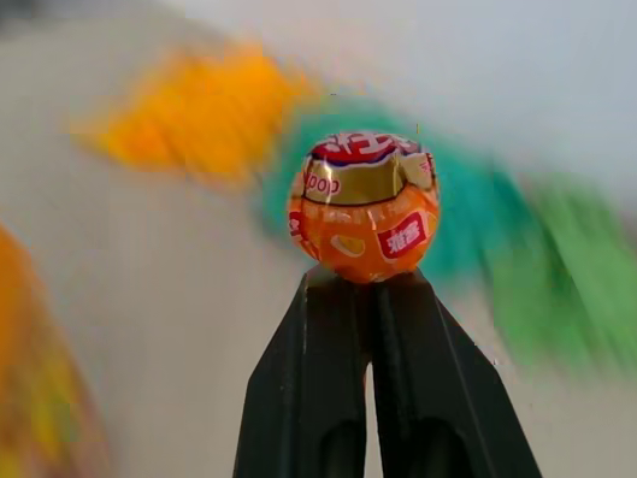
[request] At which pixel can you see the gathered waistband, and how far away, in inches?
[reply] I can't find the gathered waistband in this picture.
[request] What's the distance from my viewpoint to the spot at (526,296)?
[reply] 17 inches
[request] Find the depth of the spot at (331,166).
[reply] 3 inches
